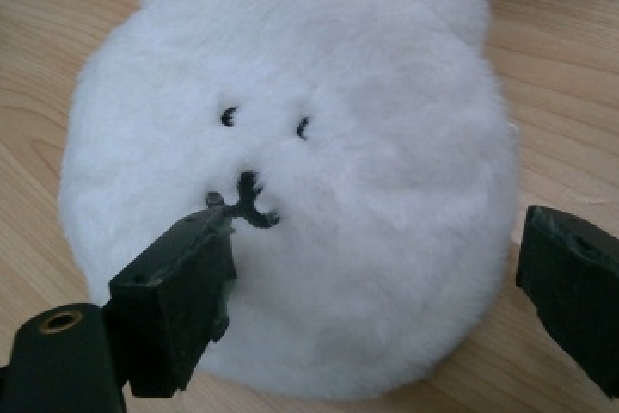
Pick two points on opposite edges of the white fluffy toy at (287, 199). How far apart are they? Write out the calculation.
True size: about 13.6 cm
Edge pixels: (61, 199), (514, 199)
Apparent size = 514 - 61 = 453 px
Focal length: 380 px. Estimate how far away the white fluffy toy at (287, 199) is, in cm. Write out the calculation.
Depth = focal length * true size / apparent size = 380 * 13.6 / 453 = 11.4 cm
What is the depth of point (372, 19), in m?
0.103
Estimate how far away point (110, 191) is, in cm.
11.2
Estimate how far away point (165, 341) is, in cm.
6.5
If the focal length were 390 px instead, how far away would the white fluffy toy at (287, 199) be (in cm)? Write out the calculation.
Depth = focal length * true size / apparent size = 390 * 13.6 / 453 = 11.7 cm
